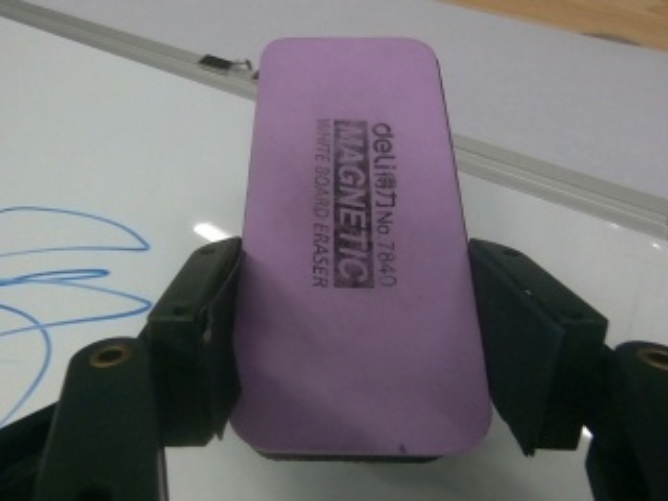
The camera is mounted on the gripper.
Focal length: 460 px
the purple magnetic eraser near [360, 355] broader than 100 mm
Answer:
No.
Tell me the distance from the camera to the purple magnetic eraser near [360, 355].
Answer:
Roughly 82 mm.
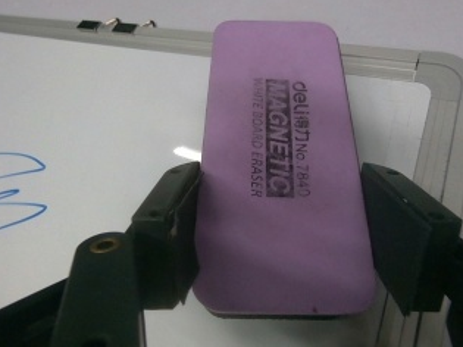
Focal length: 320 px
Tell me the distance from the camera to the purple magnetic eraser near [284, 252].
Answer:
Roughly 81 mm.
